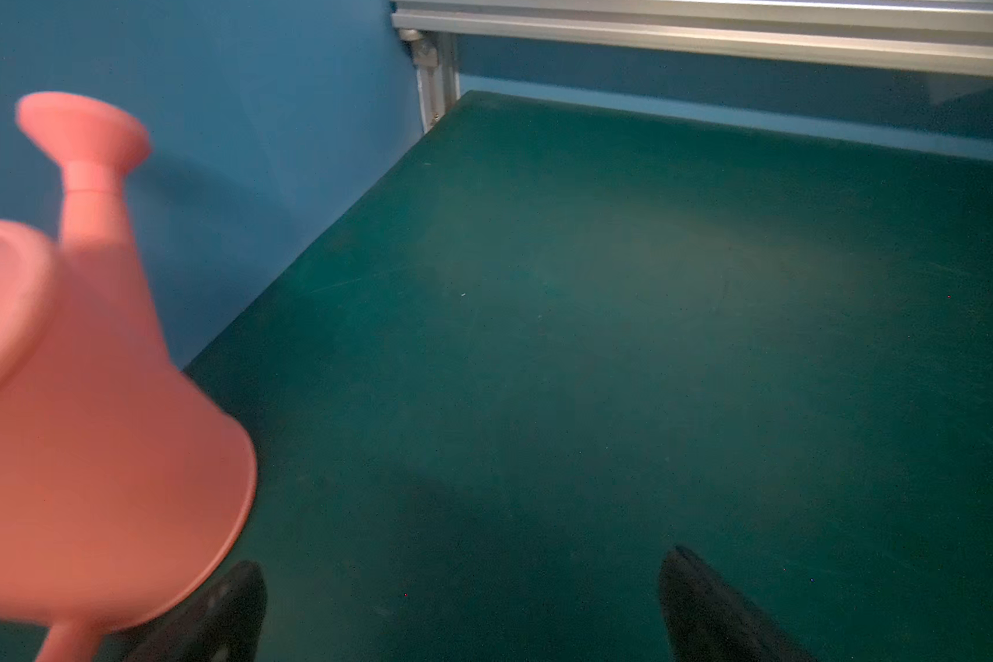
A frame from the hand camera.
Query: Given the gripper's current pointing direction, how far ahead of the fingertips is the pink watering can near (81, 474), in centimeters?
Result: Estimated 2.2 cm.
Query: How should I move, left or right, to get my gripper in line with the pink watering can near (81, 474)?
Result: Left for the pink watering can near (81, 474).
